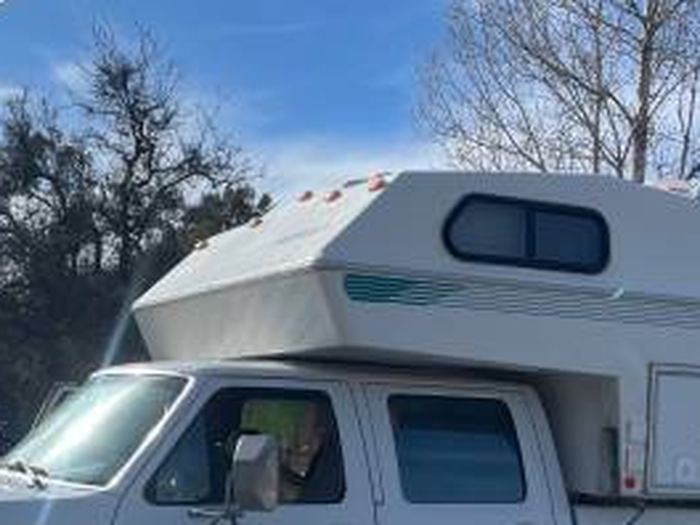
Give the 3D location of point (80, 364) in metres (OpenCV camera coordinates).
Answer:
(-4.87, 1.85, 25.06)

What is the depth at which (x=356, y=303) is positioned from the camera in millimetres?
5960

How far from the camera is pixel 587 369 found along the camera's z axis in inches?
256

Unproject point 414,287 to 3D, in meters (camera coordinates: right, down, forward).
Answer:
(0.29, 0.11, 6.12)

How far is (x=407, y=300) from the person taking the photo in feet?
20.0

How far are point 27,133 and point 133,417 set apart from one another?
22.7m

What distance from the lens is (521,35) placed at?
1643 centimetres

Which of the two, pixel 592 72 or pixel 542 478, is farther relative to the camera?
pixel 592 72

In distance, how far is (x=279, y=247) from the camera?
651 centimetres

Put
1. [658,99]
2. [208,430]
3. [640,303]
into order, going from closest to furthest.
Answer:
[208,430] → [640,303] → [658,99]

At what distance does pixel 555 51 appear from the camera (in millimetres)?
16321

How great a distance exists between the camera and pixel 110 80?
26.6 metres

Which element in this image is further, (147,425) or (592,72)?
(592,72)

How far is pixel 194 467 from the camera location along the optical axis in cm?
561

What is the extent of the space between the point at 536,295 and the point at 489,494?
0.94m

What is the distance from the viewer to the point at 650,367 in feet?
21.9

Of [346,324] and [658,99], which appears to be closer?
[346,324]

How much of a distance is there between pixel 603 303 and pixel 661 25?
9.79 m

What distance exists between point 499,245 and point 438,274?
0.40 meters

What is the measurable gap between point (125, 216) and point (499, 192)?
2095cm

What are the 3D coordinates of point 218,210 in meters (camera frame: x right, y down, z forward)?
(-2.49, -0.97, 26.51)

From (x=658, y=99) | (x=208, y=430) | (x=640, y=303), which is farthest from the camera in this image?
(x=658, y=99)

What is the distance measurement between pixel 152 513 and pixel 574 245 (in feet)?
8.04
